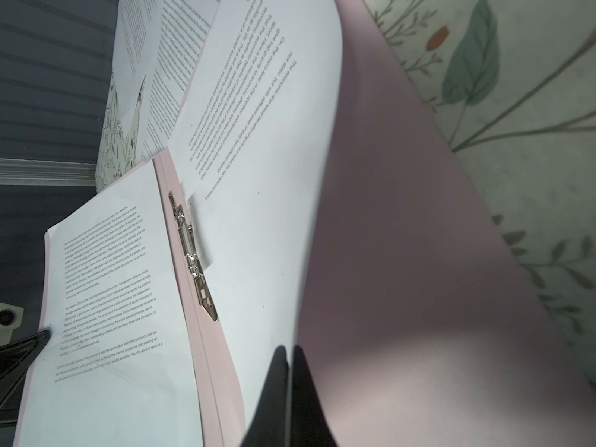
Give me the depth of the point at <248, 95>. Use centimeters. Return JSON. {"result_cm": 17.2}
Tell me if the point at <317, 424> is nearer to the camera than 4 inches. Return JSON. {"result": true}
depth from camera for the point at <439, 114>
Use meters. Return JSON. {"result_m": 0.099}
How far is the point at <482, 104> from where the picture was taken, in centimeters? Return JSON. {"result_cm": 8.9}
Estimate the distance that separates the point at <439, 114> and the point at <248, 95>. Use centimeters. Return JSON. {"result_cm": 12.4}
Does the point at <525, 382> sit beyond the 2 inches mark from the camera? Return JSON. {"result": true}
